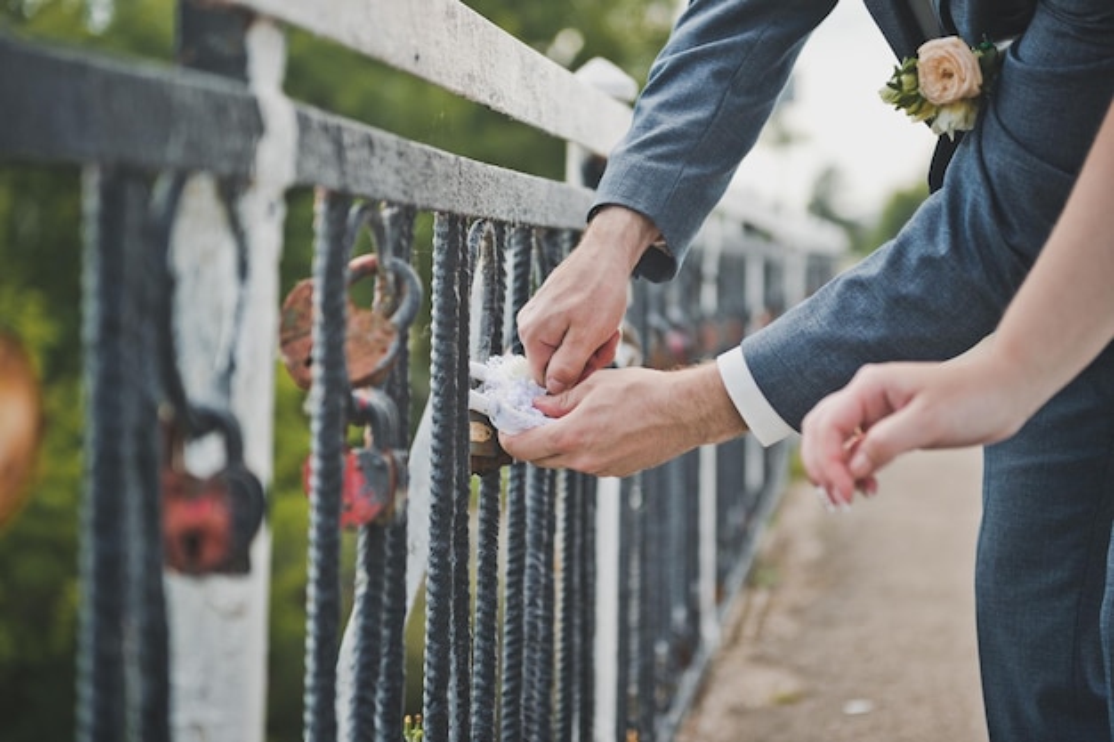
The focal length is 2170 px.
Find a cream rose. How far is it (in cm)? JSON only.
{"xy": [947, 72], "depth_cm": 157.9}
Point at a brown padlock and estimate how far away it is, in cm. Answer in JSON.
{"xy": [360, 322], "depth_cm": 130.7}
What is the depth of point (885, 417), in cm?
129.0
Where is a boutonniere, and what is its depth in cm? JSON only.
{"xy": [944, 82], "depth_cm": 157.4}
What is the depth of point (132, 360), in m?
1.099
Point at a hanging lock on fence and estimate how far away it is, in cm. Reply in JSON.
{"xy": [209, 504], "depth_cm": 114.4}
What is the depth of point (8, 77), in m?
1.011
